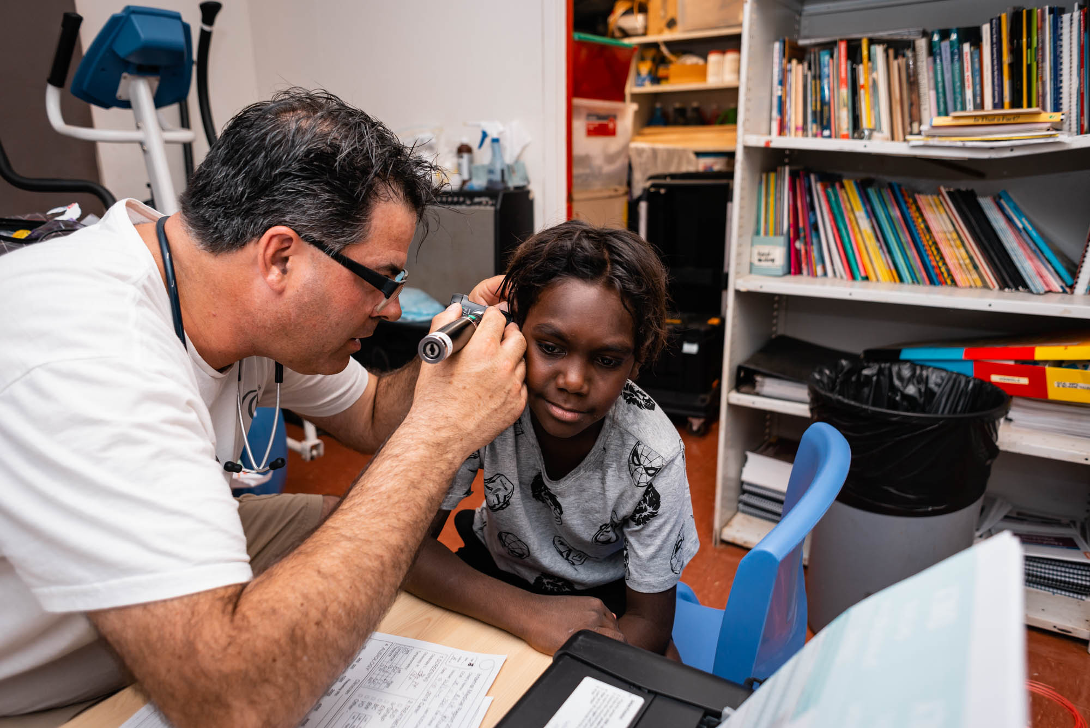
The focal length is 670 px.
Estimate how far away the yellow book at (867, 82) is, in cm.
198.9
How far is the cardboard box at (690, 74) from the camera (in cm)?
424.2
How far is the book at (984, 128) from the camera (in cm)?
173.8
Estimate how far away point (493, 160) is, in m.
2.95
